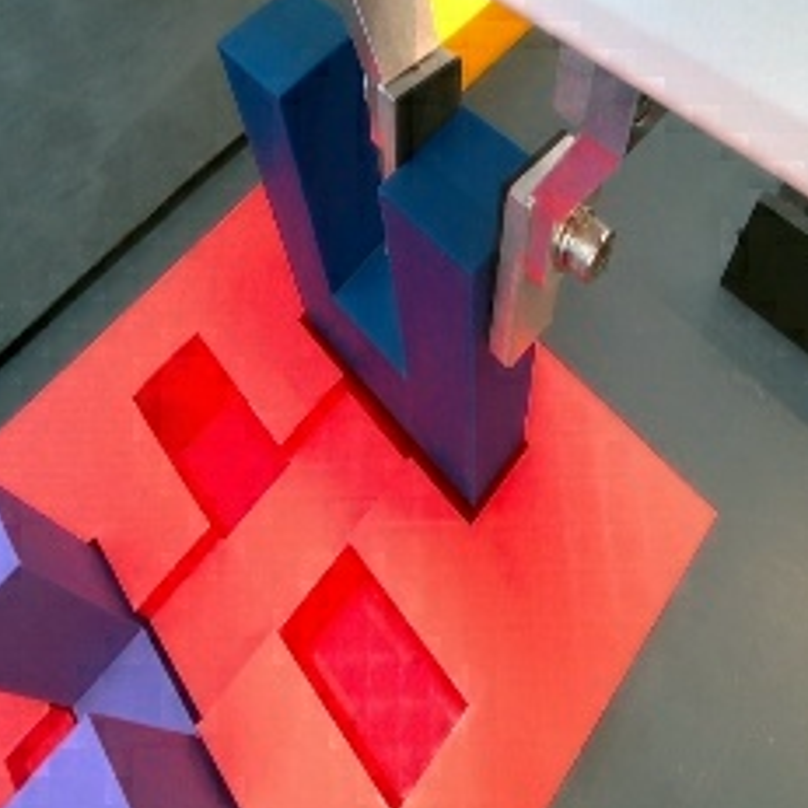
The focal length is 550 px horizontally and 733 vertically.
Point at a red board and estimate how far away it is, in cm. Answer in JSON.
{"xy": [501, 638], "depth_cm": 18.7}
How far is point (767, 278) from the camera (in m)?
0.273
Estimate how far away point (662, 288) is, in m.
0.298
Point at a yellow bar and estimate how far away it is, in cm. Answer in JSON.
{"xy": [473, 26], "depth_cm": 34.4}
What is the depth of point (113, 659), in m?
0.200
